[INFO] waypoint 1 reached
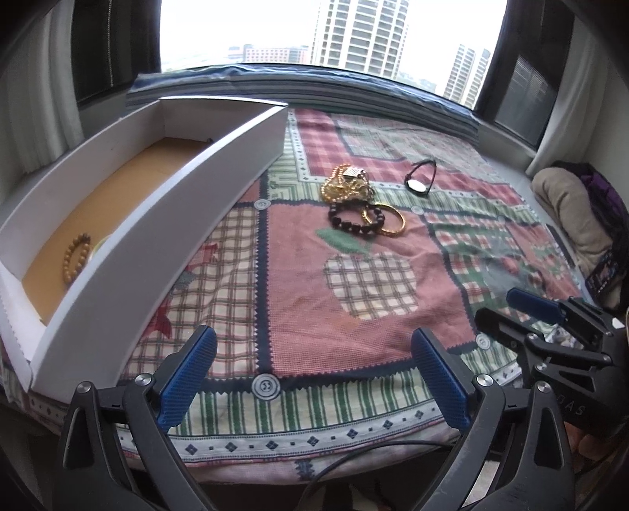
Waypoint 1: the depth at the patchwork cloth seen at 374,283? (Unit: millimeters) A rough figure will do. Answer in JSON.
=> {"estimate_mm": 268}
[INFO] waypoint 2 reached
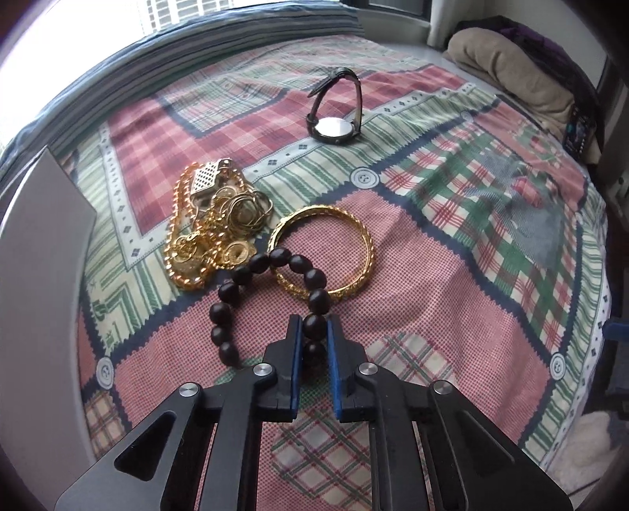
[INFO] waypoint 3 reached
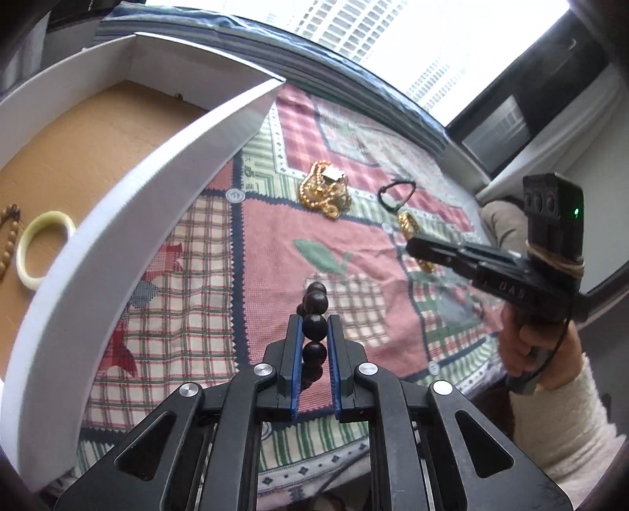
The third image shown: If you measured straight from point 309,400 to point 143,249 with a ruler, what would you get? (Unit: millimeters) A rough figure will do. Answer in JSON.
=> {"estimate_mm": 183}
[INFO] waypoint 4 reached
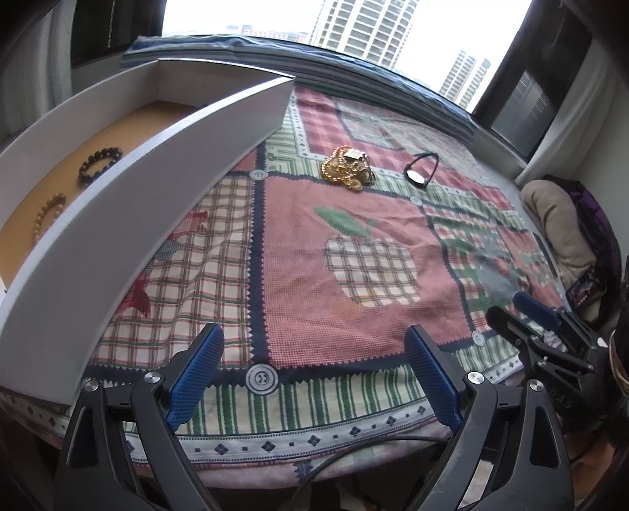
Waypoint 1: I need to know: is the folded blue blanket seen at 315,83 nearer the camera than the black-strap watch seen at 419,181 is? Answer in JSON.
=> {"estimate": false}
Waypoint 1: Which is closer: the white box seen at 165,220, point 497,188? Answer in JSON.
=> {"estimate": "white box seen at 165,220"}
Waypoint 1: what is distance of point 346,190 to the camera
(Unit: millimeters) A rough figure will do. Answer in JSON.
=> {"estimate_mm": 363}
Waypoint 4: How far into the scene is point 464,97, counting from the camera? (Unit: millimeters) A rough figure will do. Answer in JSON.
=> {"estimate_mm": 710}
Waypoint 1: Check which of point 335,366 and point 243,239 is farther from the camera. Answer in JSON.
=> {"estimate": "point 243,239"}
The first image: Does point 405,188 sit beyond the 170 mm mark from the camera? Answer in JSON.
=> {"estimate": true}
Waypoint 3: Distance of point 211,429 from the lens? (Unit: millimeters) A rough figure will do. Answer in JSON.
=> {"estimate_mm": 62}
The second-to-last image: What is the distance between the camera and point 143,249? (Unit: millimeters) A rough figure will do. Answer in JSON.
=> {"estimate_mm": 152}
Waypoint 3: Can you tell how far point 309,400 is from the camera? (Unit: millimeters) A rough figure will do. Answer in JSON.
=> {"estimate_mm": 184}
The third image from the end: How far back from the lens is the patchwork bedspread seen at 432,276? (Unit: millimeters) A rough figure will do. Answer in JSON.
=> {"estimate_mm": 142}
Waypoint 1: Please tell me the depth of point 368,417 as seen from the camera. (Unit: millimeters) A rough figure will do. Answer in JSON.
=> {"estimate_mm": 174}
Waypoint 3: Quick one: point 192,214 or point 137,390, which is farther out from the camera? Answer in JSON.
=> {"estimate": "point 192,214"}
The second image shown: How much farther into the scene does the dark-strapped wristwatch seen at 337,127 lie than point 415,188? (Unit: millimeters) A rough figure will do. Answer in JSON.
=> {"estimate_mm": 35}
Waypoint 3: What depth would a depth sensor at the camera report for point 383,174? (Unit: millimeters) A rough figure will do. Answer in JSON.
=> {"estimate_mm": 469}
